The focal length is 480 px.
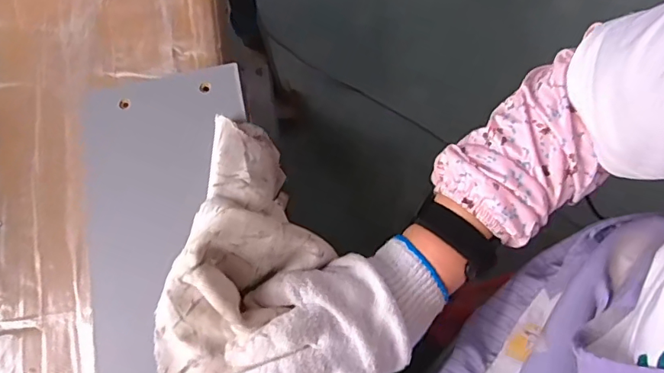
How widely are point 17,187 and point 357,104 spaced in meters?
0.971

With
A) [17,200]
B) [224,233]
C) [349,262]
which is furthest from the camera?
[17,200]

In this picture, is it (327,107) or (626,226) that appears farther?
(327,107)

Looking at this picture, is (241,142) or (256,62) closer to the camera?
(241,142)

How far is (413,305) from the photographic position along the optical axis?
13.27 inches

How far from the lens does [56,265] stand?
0.362 meters

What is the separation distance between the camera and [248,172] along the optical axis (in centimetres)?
35.5

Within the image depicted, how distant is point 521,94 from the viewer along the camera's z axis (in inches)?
13.48

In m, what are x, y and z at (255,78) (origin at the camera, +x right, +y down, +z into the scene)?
(-0.162, -0.229, 1.027)

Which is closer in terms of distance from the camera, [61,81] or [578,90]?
[578,90]

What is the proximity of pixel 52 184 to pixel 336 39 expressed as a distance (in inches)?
43.36

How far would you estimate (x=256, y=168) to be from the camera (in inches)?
14.06

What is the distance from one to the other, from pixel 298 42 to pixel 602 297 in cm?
114.9

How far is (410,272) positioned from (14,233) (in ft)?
0.981

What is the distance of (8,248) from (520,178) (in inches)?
14.86

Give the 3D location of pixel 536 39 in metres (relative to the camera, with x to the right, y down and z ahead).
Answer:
(0.560, -0.403, 1.331)

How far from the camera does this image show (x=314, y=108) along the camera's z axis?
4.041 ft

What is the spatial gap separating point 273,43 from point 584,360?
3.662 ft

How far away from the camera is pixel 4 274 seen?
36.0 centimetres

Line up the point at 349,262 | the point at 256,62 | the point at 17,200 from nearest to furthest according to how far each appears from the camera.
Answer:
the point at 349,262
the point at 17,200
the point at 256,62

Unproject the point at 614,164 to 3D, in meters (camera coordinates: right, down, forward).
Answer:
(0.183, -0.014, 0.313)

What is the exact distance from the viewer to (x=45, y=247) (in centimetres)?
36.5

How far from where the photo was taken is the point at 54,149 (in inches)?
15.18
